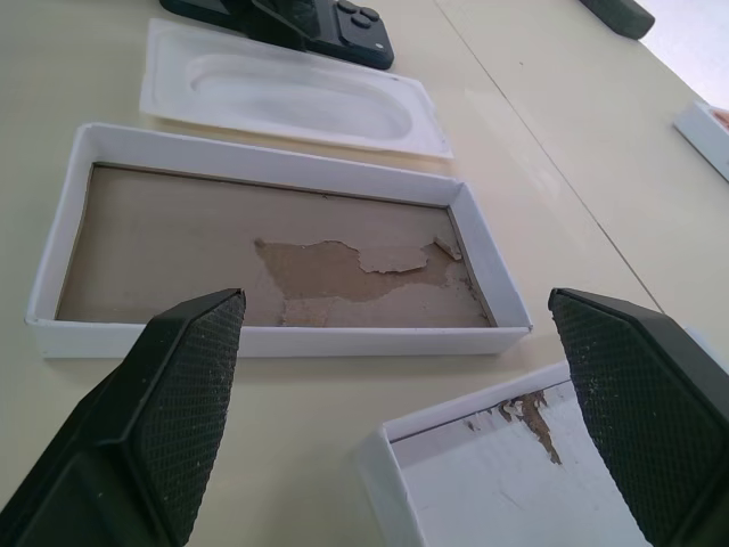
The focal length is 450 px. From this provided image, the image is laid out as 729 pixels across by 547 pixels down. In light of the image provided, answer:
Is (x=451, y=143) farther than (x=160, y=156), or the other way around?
(x=451, y=143)

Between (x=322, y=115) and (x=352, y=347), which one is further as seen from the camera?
(x=322, y=115)

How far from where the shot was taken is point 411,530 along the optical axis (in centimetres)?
13.8

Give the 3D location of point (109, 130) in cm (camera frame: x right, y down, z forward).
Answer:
(-11.1, -6.4, 19.9)

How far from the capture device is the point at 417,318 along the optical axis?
8.58 inches

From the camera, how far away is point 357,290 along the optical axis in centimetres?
21.6

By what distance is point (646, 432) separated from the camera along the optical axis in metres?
0.068

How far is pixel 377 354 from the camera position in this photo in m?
0.199

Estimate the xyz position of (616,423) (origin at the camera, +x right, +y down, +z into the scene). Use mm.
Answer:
(44, 26, 76)

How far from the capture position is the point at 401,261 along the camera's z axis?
0.237 m

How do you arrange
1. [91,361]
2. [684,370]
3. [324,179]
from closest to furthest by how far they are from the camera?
[684,370], [91,361], [324,179]

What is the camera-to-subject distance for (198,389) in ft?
0.240

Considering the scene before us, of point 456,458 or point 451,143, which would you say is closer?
point 456,458

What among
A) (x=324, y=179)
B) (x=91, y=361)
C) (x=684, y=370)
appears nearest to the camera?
(x=684, y=370)

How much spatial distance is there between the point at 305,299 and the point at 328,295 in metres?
0.011

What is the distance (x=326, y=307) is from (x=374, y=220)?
0.221ft

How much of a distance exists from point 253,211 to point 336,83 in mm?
141

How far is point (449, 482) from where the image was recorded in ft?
0.552

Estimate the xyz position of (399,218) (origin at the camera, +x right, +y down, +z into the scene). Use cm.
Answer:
(2.3, -3.1, 25.7)

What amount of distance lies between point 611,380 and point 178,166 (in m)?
0.205

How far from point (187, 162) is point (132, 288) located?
0.072m

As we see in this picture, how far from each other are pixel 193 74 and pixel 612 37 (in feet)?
2.057

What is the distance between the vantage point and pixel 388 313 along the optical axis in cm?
21.4
